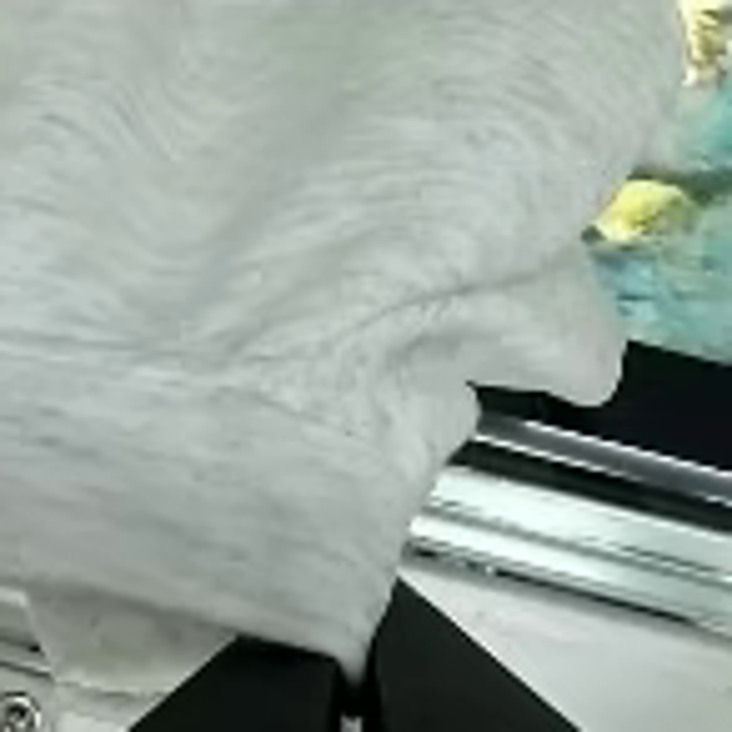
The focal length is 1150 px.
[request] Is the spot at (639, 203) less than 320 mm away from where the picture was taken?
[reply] No
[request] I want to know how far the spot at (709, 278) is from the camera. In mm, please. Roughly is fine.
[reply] About 422 mm
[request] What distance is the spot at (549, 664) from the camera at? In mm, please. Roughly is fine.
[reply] About 459 mm
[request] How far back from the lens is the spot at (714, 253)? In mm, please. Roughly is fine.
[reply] About 420 mm
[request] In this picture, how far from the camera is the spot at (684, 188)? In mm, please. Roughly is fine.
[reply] About 416 mm
